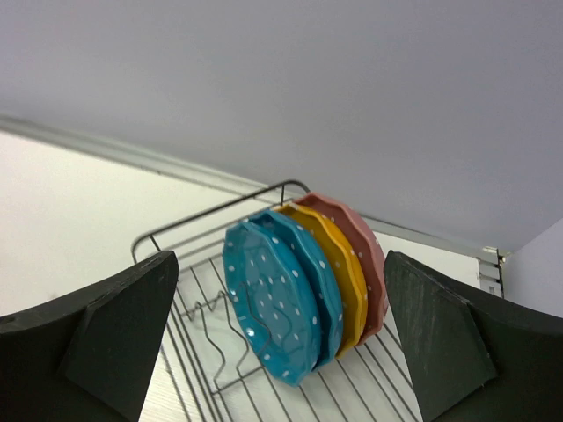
How far do the fingertips need to slide left or right to match up with the dish rack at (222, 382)?

left by 2.8 inches

How far left/right must the TCP travel to sit in line with the reddish plate at (356, 230)?

right by 3.3 inches

How far are the tips of the gripper jaws from the teal plate at (273, 299)?

about 10.5 inches

